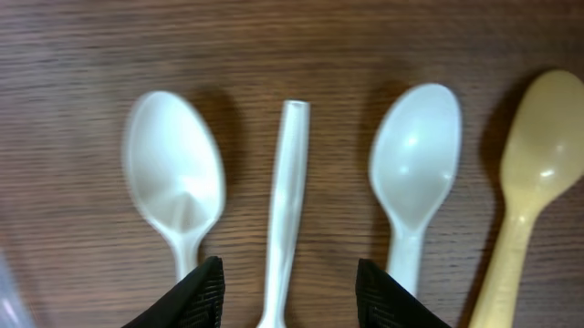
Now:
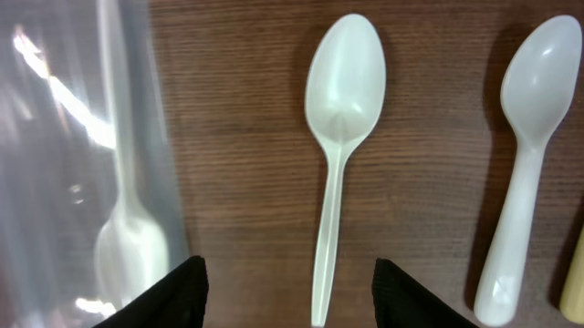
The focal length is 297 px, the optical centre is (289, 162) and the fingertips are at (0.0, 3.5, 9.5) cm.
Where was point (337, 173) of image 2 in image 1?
[184, 260]
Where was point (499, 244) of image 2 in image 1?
out of view
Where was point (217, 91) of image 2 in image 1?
[38, 170]
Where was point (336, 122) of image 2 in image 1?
[171, 209]
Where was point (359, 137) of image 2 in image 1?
[202, 223]
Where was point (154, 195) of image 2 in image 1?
out of view
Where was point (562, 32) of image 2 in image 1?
[432, 103]
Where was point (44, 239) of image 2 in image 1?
out of view
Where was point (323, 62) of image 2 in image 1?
[140, 143]
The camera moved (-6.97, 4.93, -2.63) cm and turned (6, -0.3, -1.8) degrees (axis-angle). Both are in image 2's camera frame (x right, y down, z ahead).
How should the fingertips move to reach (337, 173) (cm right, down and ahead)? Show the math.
Match in image 1: (184, 260)
Lens distortion: small
With the camera's turn undone = (184, 260) rotated by (-6, 0.3, 1.8) degrees = (178, 292)
Parallax in x = 178 − 337 = -159 px
Pixels from centre = 178 − 289 = -111 px
Depth = (focal length × move right − pixels from centre × move ahead) / parallax = (297 × (-6.97) − (-111) × (-2.63)) / (-159) = (-2070.09 − 291.93) / (-159) = -2362.02 / (-159) = 14.9 cm
Right of the camera = (x − centre x) × depth / focal length = (337 − 289) × 14.9 / 297 = 2.4 cm
Down from the camera = (y − centre y) × depth / focal length = (173 − 162) × 14.9 / 297 = 0.6 cm
Offset = (right, down, depth) − fingertips = (2.4, 0.6, 14.9) − (0.0, 3.5, 9.5) = (2.4, -2.9, 5.4) cm
If I closed now, would that point be between the fingertips? no
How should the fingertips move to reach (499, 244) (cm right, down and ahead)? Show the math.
Match in image 1: out of view, so can't triangulate
Depth ≈ 15.4 cm
Right of the camera = (x − centre x) × depth / focal length = (499 − 289) × 15.4 / 297 = 10.9 cm
Down from the camera = (y − centre y) × depth / focal length = (244 − 162) × 15.4 / 297 = 4.3 cm
Offset = (right, down, depth) − fingertips = (10.9, 4.3, 15.4) − (0.0, 3.5, 9.5) = (10.9, 0.8, 5.9) cm
If I closed now, would that point be between the fingertips? no
